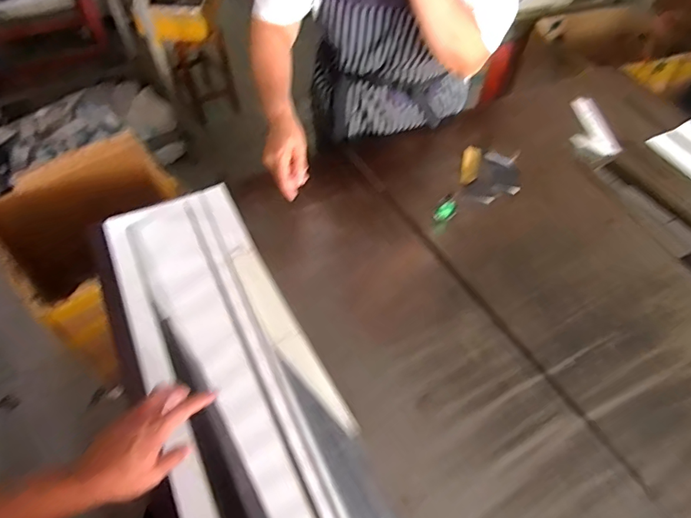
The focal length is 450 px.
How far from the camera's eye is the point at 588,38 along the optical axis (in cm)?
196.4

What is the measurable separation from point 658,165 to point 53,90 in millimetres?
2403

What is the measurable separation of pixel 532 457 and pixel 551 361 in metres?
0.172

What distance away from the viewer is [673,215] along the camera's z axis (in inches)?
38.03

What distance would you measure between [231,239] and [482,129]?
2.118 feet

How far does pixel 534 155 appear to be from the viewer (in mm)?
1030

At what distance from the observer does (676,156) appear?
1070 mm

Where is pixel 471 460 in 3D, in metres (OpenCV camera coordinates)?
(0.192, 0.304, 0.670)

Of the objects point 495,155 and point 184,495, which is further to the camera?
point 495,155

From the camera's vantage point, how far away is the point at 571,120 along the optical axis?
1.138 m

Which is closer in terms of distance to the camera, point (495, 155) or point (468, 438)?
point (468, 438)

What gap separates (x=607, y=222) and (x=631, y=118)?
49.1 cm

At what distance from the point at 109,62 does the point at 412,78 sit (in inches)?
68.62

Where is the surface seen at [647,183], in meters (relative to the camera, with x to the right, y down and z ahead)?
(0.714, -0.179, 1.019)

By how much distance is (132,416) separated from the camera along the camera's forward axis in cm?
58.0

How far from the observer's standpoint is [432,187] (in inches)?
39.27

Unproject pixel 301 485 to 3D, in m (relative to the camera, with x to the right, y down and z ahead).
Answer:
(-0.061, 0.323, 0.647)

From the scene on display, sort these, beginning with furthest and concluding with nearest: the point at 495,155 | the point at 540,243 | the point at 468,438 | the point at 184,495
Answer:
1. the point at 495,155
2. the point at 540,243
3. the point at 468,438
4. the point at 184,495

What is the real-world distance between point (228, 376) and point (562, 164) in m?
0.857

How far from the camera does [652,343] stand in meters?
0.779

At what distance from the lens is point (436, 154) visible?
1.056 m

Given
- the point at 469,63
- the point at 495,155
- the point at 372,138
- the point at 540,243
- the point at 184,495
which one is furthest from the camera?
the point at 372,138
